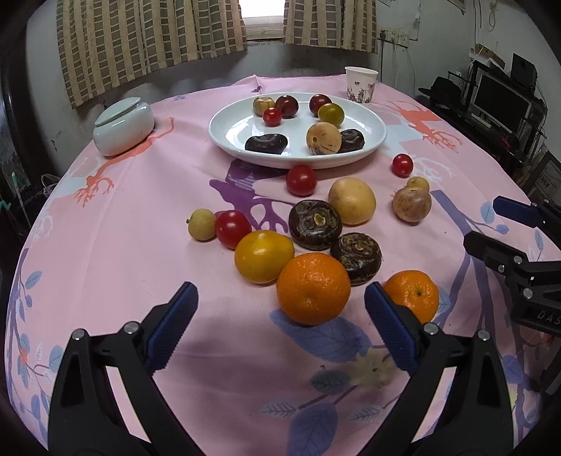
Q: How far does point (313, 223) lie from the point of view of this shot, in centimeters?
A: approximately 16.4 centimeters
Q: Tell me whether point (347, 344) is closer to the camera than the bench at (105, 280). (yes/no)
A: yes
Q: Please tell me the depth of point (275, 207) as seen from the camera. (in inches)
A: approximately 7.6 inches
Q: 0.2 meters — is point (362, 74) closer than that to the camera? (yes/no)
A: no
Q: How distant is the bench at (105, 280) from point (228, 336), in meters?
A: approximately 0.136 meters
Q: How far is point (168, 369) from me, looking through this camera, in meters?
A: approximately 0.110 meters
